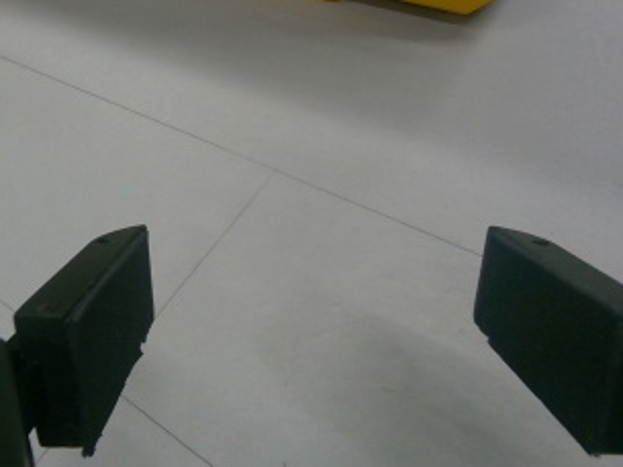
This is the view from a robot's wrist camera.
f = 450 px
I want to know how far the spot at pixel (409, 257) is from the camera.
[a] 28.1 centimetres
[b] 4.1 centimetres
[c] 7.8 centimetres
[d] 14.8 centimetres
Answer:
d
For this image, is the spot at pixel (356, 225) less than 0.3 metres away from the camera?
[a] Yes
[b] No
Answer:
a
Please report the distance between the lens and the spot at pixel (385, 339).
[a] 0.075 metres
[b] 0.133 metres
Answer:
b
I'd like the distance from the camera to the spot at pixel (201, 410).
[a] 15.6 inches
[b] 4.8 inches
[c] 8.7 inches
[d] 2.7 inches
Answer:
b
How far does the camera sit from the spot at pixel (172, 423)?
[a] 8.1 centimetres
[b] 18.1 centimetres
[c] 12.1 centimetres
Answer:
c
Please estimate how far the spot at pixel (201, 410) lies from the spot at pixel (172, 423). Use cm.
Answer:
0.8 centimetres
